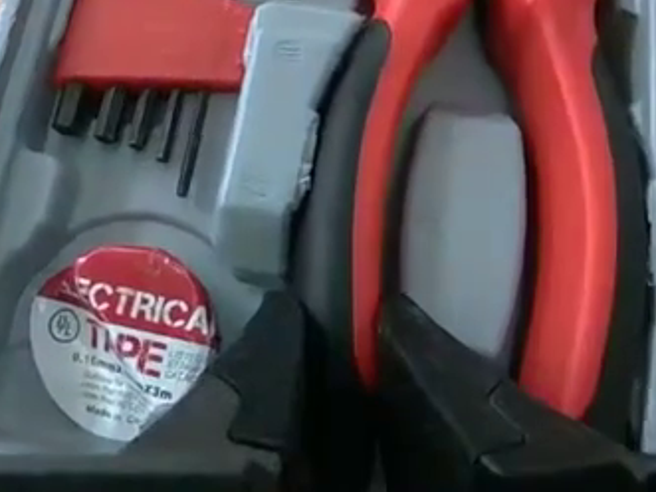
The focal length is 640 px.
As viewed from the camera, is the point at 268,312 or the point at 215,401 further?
the point at 268,312

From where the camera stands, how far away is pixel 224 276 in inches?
4.53

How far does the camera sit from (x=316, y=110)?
109 mm

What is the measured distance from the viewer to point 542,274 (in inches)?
4.30

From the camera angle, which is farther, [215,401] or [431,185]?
[431,185]

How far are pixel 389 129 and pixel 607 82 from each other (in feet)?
0.128

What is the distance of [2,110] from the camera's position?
112mm

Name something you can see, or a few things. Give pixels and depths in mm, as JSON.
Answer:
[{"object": "hex keys", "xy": [161, 38], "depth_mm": 121}, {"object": "red-handled pliers", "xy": [565, 147], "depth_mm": 110}]

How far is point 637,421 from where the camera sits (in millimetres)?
105

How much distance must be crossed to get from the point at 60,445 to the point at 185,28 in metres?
0.079

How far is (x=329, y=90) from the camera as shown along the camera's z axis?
0.361ft

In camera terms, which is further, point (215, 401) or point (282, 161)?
point (282, 161)

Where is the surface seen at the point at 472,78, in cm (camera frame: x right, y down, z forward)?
(2.7, -3.2, 12.3)

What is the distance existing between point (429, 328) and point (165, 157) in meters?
0.060

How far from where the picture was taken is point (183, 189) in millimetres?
118

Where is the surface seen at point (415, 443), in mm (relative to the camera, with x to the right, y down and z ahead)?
(10, 24, 80)

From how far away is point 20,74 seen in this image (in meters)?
0.114

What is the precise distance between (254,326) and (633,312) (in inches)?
2.31
